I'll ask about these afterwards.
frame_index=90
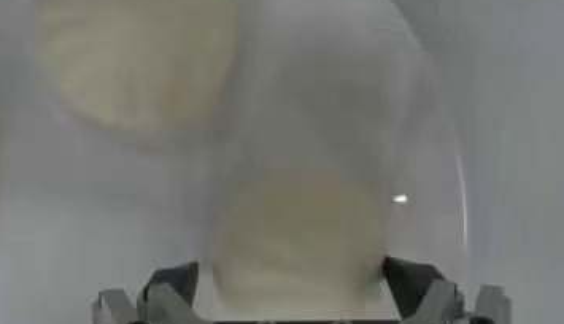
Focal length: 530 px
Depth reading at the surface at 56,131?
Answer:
0.215 m
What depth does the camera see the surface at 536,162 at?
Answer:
0.287 m
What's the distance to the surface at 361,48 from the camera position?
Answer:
0.233 m
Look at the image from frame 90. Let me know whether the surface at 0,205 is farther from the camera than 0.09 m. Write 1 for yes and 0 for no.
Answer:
1
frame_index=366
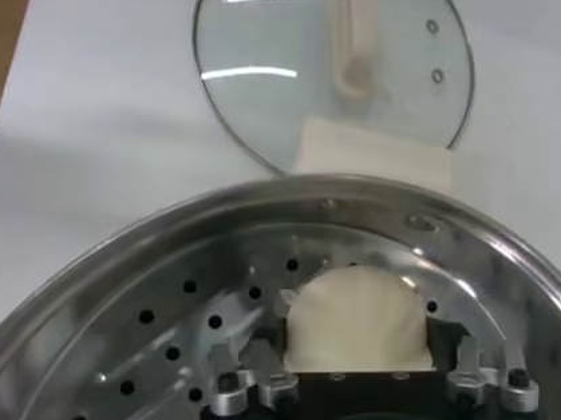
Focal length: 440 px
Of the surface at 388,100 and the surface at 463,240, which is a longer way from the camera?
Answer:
the surface at 388,100
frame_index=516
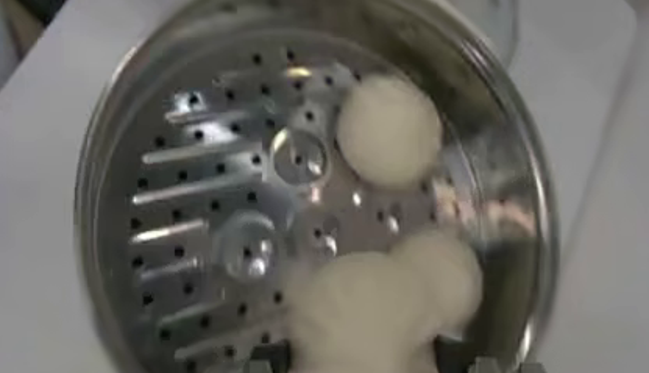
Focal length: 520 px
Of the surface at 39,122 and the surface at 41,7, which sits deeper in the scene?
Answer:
the surface at 41,7
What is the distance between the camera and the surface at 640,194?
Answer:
0.595 m
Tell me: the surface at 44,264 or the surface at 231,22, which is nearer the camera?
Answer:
the surface at 231,22
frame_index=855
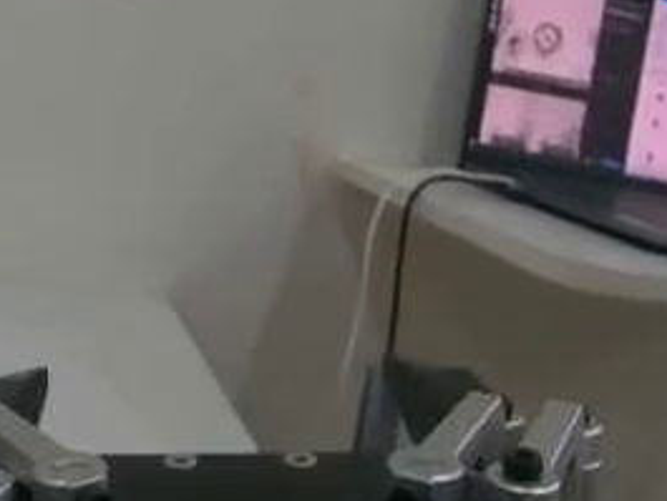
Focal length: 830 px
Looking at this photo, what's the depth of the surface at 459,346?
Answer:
0.911 m
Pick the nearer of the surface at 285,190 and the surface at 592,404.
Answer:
the surface at 285,190
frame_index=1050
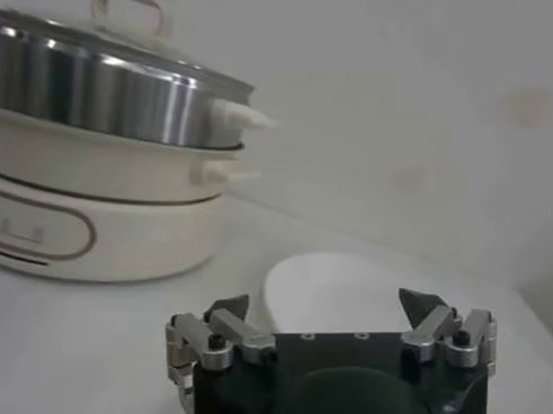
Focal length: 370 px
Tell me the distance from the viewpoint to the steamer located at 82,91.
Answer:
0.313 m
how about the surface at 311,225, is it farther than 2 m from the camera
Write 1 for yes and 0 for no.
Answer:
0
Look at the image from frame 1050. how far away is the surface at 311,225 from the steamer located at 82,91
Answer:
0.500 m
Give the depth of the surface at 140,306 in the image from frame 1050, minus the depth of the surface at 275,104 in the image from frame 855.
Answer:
-0.419 m
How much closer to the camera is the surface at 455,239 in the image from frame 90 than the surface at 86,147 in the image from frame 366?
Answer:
0.149 m
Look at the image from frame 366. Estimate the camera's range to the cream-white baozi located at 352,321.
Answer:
0.217 m
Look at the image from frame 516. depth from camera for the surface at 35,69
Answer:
0.457 m
